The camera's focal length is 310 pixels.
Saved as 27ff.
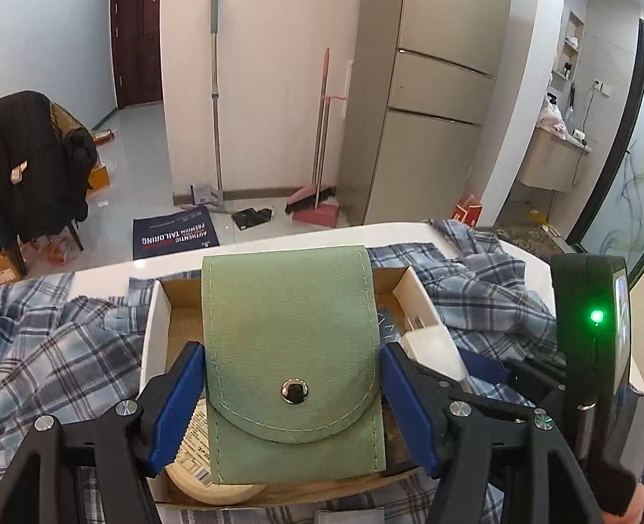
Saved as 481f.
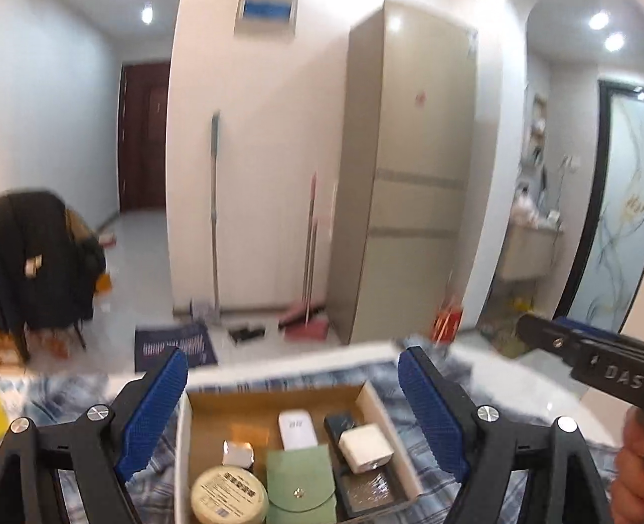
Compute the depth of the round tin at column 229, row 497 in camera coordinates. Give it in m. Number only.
0.209

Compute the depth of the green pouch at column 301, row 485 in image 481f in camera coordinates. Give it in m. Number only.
0.255

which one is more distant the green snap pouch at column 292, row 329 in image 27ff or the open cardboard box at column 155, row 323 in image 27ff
open cardboard box

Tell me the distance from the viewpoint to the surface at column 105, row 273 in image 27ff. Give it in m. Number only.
0.296

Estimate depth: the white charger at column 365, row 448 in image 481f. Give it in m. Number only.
0.294

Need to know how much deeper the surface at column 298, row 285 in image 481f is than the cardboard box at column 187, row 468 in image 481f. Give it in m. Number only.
1.622

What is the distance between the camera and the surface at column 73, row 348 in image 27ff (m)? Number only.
0.195

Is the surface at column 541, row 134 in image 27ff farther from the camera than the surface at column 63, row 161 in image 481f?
no

